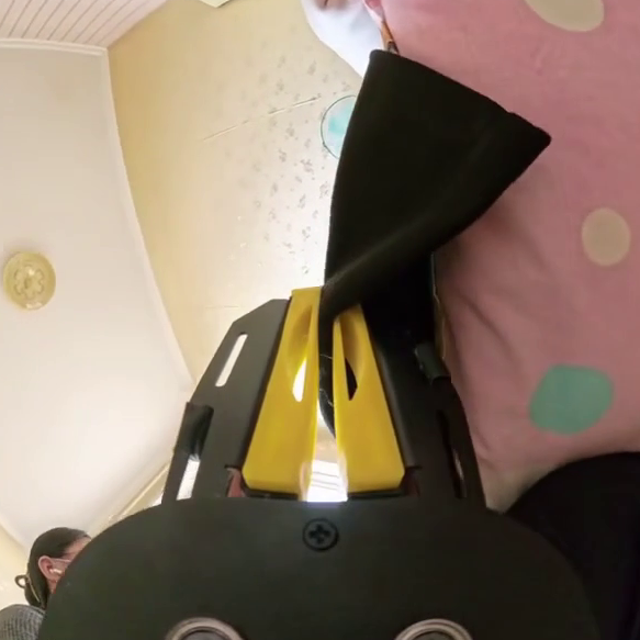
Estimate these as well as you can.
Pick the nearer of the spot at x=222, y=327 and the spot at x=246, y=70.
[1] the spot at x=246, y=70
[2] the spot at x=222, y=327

[1]

